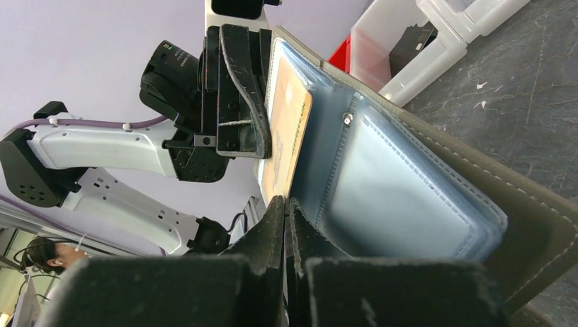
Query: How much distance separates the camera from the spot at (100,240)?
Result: 81.5 centimetres
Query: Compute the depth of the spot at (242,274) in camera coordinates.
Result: 3.5 centimetres
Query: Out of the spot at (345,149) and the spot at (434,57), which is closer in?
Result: the spot at (345,149)
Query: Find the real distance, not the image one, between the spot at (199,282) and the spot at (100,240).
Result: 94.8 centimetres
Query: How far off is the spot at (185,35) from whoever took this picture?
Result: 74.8 centimetres
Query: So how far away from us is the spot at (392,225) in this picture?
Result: 9.7 centimetres
